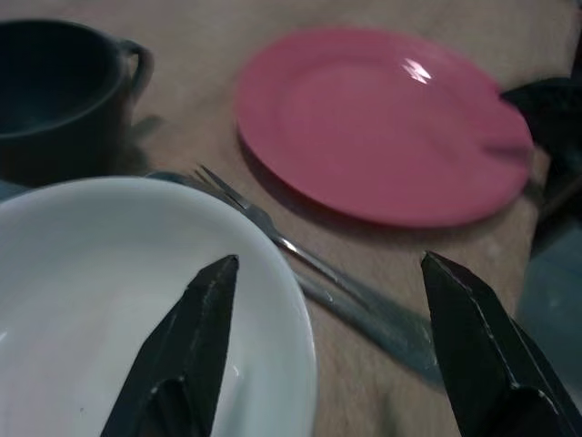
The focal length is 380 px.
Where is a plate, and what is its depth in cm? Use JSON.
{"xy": [378, 123], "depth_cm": 28.2}
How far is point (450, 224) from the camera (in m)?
0.22
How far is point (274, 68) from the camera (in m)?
0.30
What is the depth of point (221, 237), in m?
0.16
